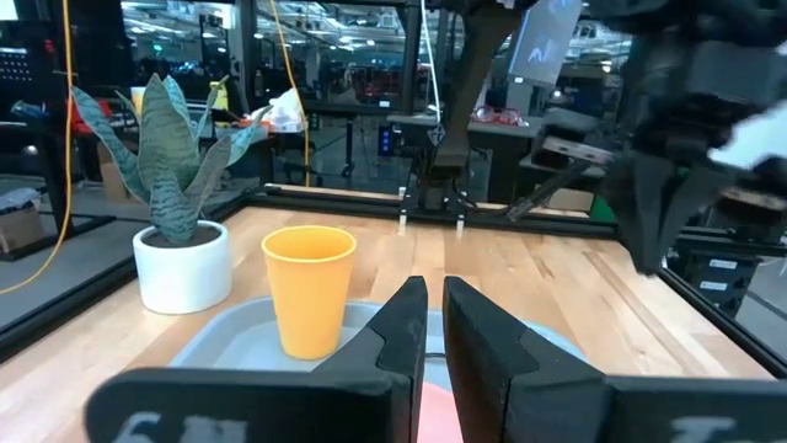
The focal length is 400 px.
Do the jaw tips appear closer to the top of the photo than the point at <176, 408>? Yes
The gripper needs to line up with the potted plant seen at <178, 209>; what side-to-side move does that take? Left 24.0 centimetres
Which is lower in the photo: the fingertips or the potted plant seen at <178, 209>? The fingertips
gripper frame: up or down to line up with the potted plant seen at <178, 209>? Down
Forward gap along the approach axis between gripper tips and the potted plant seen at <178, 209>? Approx. 29.9 centimetres
